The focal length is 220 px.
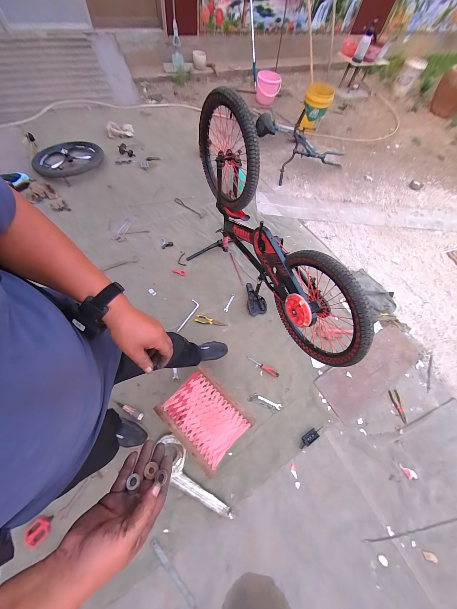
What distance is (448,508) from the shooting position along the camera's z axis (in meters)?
1.04

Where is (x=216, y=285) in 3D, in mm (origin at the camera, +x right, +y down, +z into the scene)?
(-81, -129, 1464)

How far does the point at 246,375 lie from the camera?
1218mm

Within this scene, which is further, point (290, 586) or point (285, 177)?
point (285, 177)

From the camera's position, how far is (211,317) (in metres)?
1.36

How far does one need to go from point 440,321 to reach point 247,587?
177.6 cm

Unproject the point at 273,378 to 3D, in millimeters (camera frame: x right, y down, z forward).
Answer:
(250, 416, 1219)

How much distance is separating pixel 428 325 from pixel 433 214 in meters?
1.04

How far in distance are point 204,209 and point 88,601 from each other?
82.76 inches

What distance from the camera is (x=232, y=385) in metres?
1.20

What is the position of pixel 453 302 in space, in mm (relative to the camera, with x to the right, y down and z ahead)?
(1568, -12, 1517)

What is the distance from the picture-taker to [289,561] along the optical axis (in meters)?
0.86

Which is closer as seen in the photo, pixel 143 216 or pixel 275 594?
pixel 275 594

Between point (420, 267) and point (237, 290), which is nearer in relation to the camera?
point (237, 290)

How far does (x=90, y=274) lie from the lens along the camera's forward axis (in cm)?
34.1

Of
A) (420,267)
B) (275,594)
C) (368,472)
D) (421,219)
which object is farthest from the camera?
(421,219)

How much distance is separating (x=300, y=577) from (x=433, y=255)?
2.13 meters

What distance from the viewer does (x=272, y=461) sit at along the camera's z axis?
40.70 inches

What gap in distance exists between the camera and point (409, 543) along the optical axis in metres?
0.97

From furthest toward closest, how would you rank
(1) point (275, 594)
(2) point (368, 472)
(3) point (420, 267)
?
1. (3) point (420, 267)
2. (2) point (368, 472)
3. (1) point (275, 594)

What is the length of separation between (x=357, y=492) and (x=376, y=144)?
2.74 meters

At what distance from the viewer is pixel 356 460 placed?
1089 millimetres

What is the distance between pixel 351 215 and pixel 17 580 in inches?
88.05
